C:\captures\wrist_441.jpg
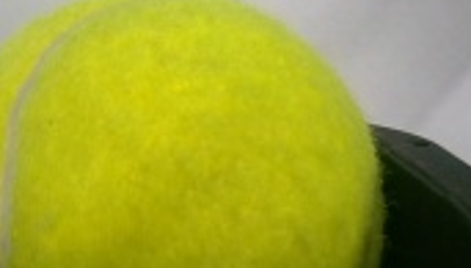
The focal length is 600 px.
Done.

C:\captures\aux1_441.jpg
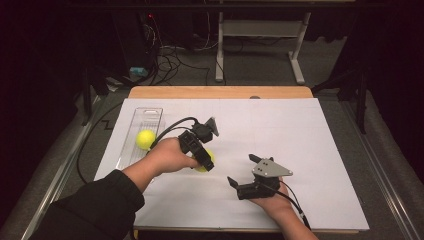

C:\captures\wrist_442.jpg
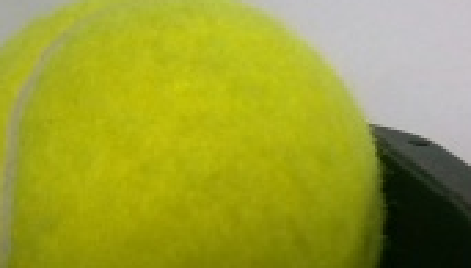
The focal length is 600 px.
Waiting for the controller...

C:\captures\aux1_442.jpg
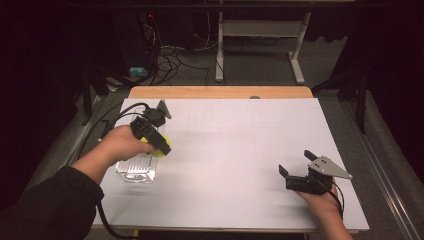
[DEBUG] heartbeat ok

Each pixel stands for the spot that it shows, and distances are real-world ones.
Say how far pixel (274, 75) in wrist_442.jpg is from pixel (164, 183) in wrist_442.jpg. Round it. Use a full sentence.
Measured point to point, pixel (274, 75) in wrist_442.jpg and pixel (164, 183) in wrist_442.jpg are 2 cm apart.
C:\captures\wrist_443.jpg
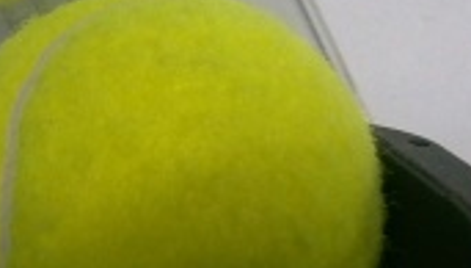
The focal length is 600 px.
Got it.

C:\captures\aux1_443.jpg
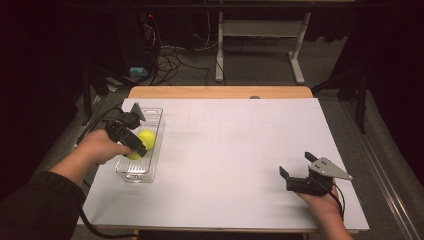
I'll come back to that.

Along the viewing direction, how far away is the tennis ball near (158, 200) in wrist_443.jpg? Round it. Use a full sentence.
Judging by eye, the tennis ball near (158, 200) in wrist_443.jpg is 7 cm from the camera.
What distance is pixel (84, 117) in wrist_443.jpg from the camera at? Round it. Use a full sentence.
Pixel (84, 117) in wrist_443.jpg is at a depth of 7 cm.
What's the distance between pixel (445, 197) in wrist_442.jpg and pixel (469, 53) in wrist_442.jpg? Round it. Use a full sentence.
Taking depth into account, pixel (445, 197) in wrist_442.jpg and pixel (469, 53) in wrist_442.jpg are 17 cm apart.
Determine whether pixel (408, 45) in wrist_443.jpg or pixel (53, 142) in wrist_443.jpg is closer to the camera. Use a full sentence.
The nearer to the camera, of pixel (408, 45) in wrist_443.jpg and pixel (53, 142) in wrist_443.jpg, is pixel (53, 142) in wrist_443.jpg.
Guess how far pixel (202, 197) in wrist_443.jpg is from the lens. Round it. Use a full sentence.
Pixel (202, 197) in wrist_443.jpg is at a depth of 7 cm.
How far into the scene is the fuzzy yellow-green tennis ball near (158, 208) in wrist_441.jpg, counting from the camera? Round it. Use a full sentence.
The z-distance from the camera to the fuzzy yellow-green tennis ball near (158, 208) in wrist_441.jpg is 7 cm.
